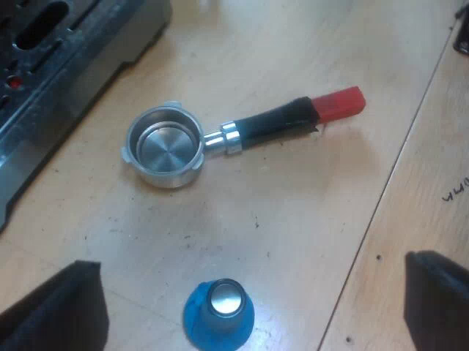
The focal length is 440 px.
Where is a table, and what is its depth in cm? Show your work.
Location: (293, 234)
Edges: (98, 102), (370, 215)
Span in the image = sqrt((370 - 98)^2 + (215 - 102)^2) = 295 px
Real span ≈ 25.3 cm
Depth = focal length * real span / span in the image = 440 * 25.3 / 295 = 37.7 cm
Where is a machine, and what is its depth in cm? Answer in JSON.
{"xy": [58, 66], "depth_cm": 33.6}
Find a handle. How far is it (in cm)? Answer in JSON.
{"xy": [267, 124], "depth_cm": 37.2}
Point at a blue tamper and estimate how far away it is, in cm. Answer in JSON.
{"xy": [218, 314], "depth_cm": 26.1}
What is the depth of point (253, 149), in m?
0.388
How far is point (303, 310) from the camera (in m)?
0.335
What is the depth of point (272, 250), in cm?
35.2
